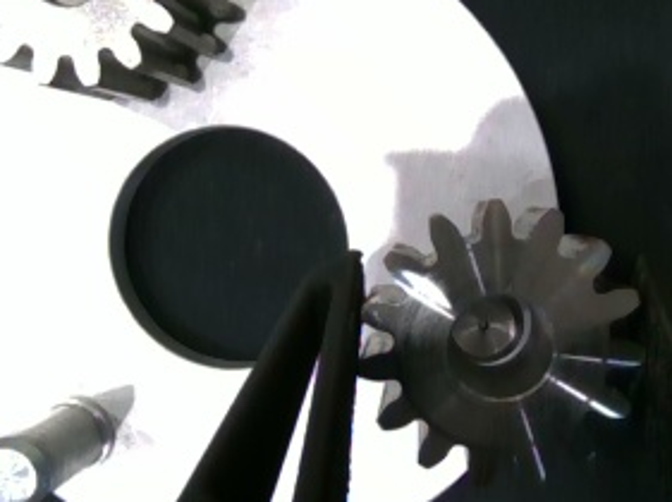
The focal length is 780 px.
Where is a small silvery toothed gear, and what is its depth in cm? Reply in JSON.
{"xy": [491, 352], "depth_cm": 11.7}
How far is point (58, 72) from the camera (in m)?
0.130
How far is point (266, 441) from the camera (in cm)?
9.0
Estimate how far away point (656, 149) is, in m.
0.160
